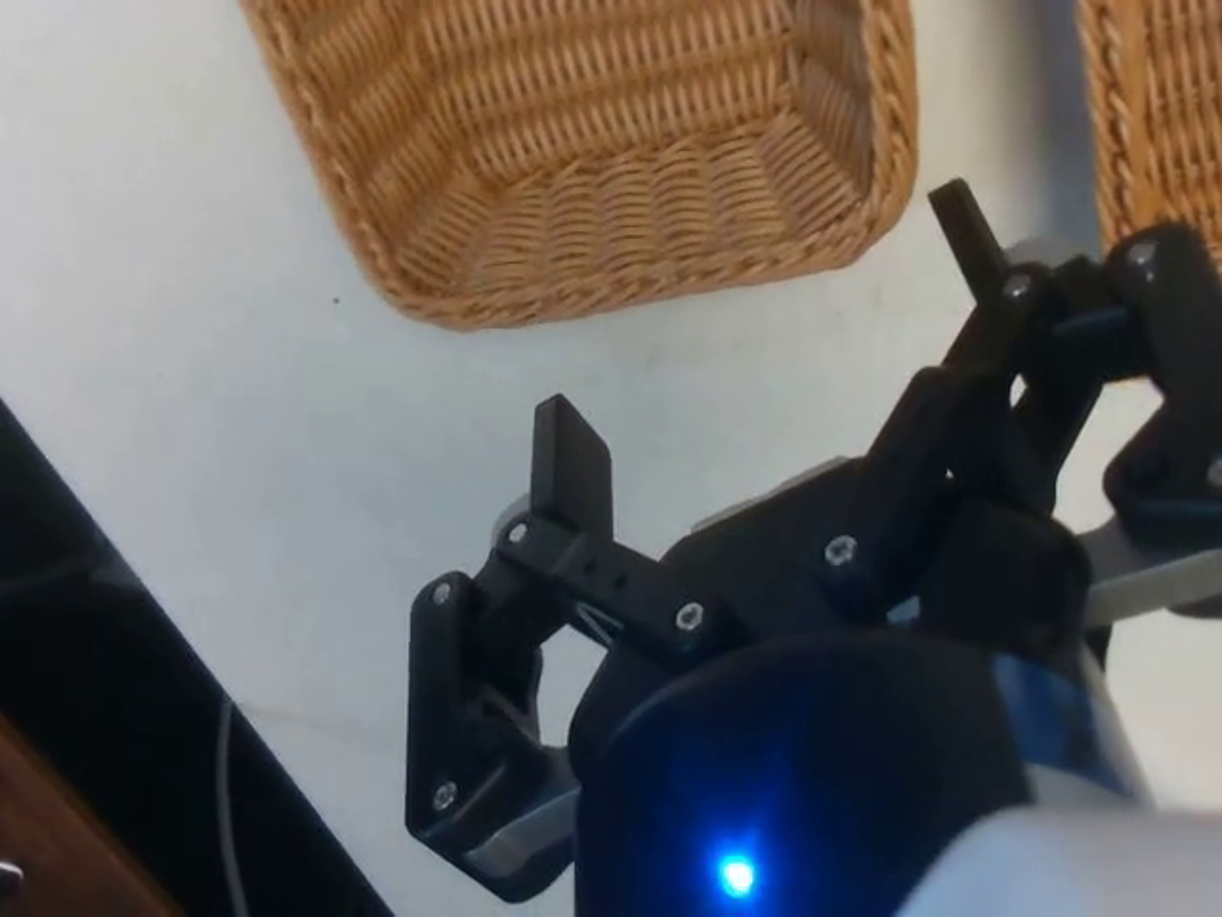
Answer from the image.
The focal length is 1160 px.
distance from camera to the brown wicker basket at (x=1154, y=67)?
15.9 inches.
